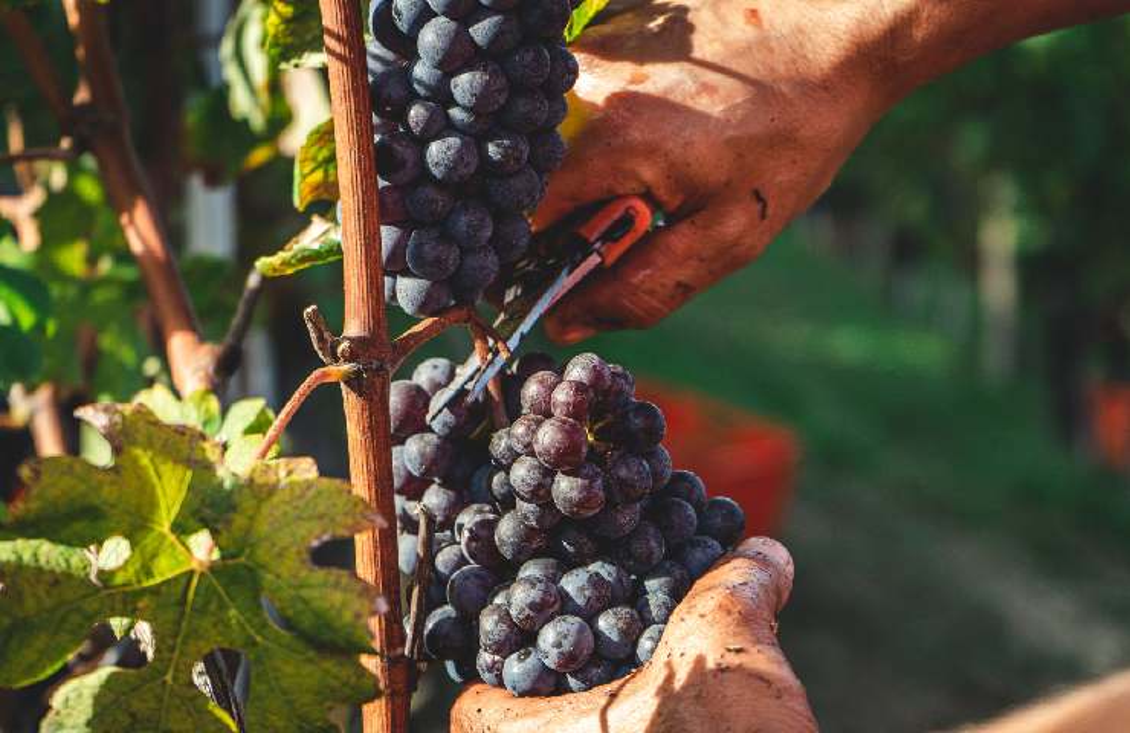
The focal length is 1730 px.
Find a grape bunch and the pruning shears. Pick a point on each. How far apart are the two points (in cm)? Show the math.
Grape bunch: at (556, 530), depth ~ 49.6 cm
Pruning shears: at (559, 281), depth ~ 53.0 cm
Gap across the image ~ 7.3 cm
Depth gap = 53.0 - 49.6 = 3.4 cm
Distance = sqrt(gap across the image**2 + depth gap**2) = sqrt(7.3**2 + 3.4**2) = 8.1 cm
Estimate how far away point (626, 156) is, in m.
0.548
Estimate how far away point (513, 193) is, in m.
0.488
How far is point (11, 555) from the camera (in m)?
0.444
